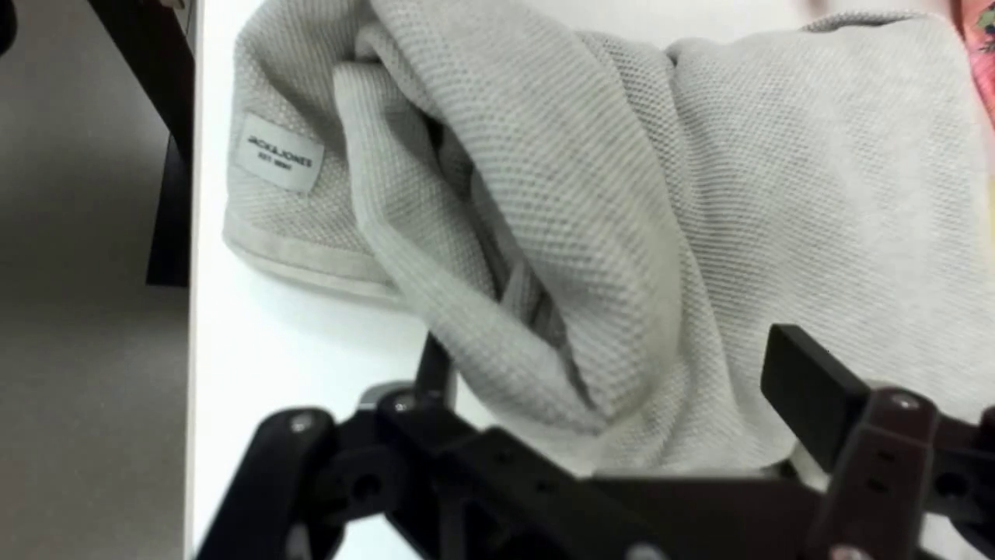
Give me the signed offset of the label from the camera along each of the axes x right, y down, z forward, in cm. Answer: (-7.7, -4.5, 19.9)
